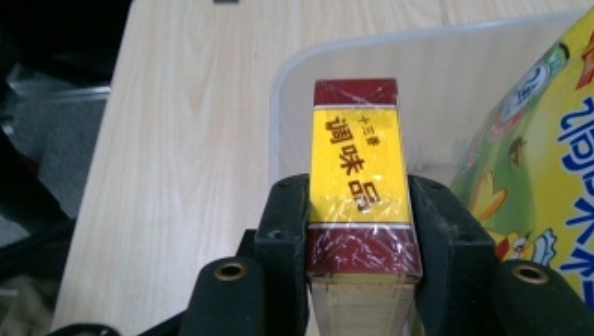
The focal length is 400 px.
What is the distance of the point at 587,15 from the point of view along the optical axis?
0.131 m

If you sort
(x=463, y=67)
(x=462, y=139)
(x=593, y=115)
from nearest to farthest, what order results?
1. (x=593, y=115)
2. (x=463, y=67)
3. (x=462, y=139)

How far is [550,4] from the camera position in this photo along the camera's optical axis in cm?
29.1

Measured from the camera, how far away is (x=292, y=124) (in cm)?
16.7

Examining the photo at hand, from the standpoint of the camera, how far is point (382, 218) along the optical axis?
3.30 inches

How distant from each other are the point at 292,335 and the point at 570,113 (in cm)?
9.6

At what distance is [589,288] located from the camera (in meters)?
0.090

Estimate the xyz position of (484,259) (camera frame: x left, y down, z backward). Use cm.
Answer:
(-3.3, 1.6, -6.9)

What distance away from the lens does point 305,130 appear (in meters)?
0.177

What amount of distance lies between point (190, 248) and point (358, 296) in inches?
6.50

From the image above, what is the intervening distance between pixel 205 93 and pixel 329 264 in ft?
0.767

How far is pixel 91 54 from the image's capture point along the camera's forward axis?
116.3 centimetres

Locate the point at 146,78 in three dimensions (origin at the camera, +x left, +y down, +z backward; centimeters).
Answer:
(11.2, -6.6, -30.5)

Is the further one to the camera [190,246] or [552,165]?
[190,246]

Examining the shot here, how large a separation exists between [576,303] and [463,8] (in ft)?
0.962

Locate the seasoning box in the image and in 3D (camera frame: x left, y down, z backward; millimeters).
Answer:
(356, 185), at (-13, 4, -89)

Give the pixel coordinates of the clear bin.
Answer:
(296,95)

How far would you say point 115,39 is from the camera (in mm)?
1038
